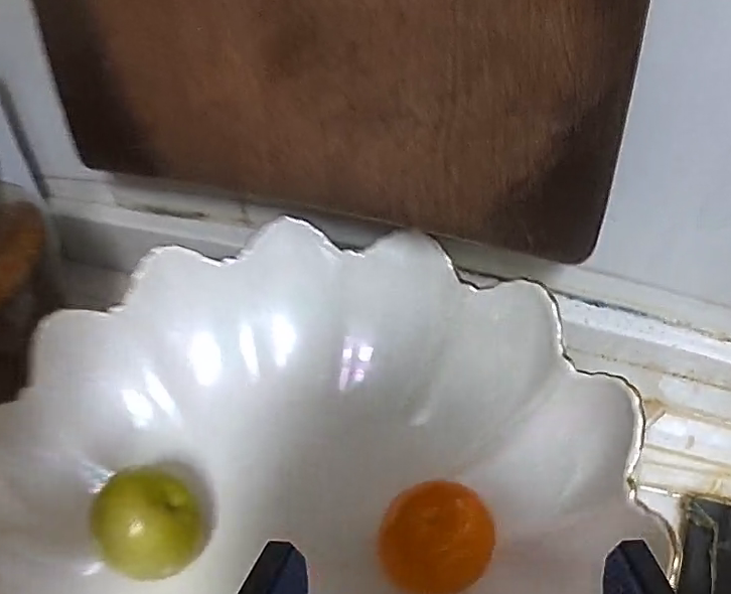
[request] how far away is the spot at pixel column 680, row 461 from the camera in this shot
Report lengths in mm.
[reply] 257
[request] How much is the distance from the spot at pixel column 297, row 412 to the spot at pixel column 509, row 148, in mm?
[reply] 158
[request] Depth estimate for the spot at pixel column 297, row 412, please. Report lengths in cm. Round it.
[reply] 29
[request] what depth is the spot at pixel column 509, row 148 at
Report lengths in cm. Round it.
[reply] 20
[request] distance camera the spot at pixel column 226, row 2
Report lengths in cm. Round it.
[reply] 21
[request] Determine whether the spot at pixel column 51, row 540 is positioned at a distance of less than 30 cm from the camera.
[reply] yes
